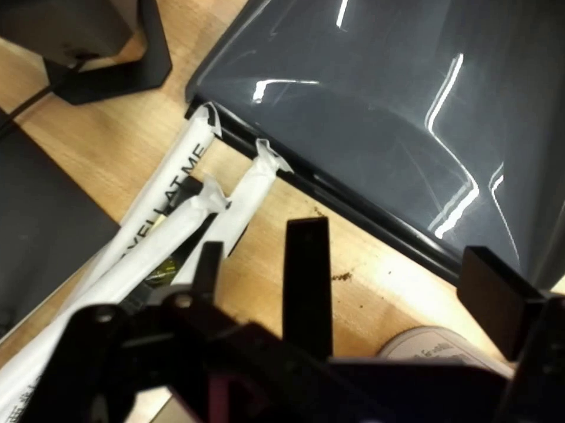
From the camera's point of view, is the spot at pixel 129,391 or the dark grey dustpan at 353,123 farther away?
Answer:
The dark grey dustpan at 353,123
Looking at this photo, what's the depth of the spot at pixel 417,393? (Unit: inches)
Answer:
3.4 inches
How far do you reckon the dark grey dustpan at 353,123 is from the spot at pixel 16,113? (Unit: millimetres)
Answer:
176 millimetres
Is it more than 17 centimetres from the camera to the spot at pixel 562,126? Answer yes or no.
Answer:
Yes
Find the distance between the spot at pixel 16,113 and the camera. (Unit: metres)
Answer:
0.212 metres
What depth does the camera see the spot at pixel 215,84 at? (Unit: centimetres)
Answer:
22.9 centimetres
